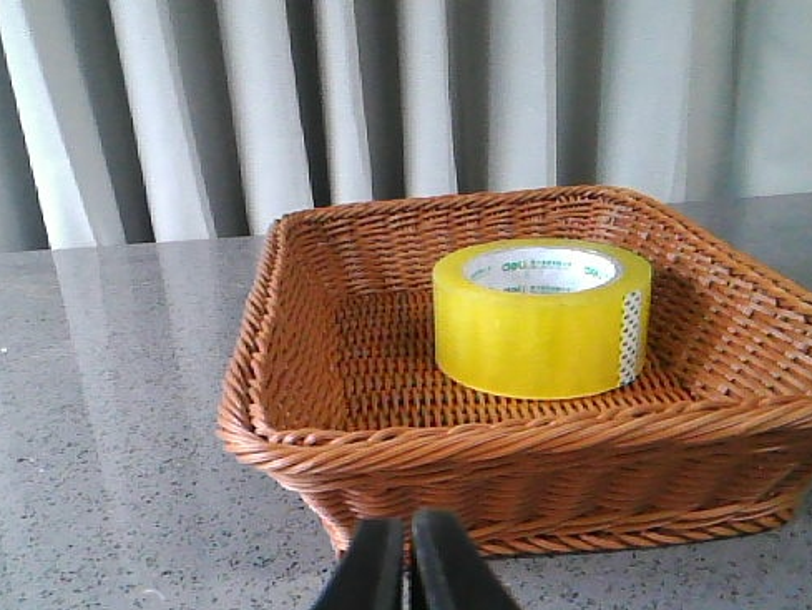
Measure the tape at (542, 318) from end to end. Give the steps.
Physical span ≈ 10.8 cm
Edges: (434, 319), (648, 319)
Span in the image = 648 − 434 = 214 px
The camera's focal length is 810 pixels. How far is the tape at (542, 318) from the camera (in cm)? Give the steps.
Distance from the camera = focal length × physical span / span in the image = 810 × 10.8 / 214 = 40.9 cm
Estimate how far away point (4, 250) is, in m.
0.767
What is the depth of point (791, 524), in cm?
31.6
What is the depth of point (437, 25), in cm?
70.9
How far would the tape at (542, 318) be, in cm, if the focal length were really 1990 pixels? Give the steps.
Distance from the camera = focal length × physical span / span in the image = 1990 × 10.8 / 214 = 100.4 cm
